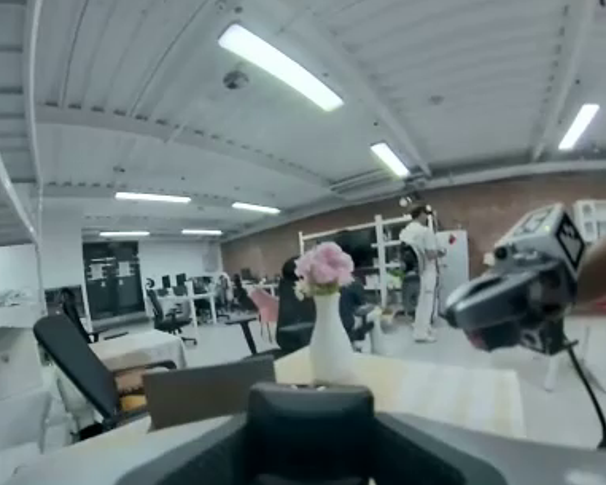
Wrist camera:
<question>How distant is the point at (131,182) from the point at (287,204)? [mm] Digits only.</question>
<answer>3129</answer>
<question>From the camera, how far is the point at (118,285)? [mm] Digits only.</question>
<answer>4278</answer>
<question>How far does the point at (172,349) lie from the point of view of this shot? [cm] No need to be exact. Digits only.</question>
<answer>138</answer>
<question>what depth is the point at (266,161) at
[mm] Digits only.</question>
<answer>3739</answer>
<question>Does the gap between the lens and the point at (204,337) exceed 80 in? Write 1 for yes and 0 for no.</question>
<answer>1</answer>
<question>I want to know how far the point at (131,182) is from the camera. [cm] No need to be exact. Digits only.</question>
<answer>364</answer>
